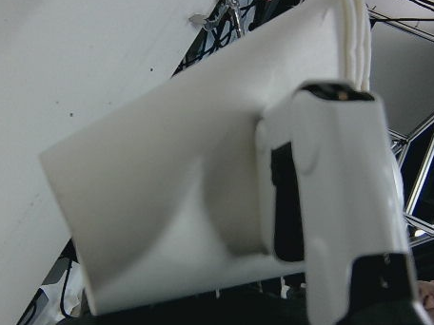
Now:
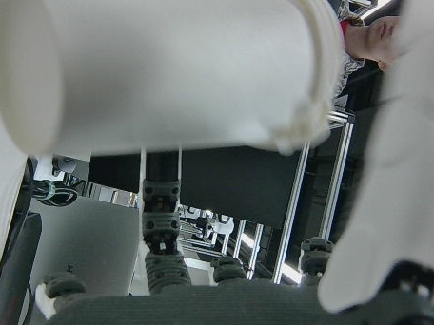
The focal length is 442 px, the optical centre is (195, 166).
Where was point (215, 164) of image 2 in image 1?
out of view
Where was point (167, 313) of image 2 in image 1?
on the gripper
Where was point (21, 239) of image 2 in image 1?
out of view
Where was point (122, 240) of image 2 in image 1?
out of view
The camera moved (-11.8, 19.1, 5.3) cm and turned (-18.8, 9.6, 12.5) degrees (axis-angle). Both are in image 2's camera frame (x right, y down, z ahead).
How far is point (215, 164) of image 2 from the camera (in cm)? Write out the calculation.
Same point in image 1: out of view, so can't triangulate
Estimated depth ≈ 67.3 cm
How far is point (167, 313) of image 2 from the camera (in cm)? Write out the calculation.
Same point in image 1: it moves with the camera, so can't triangulate
Estimated depth ≈ 9.6 cm
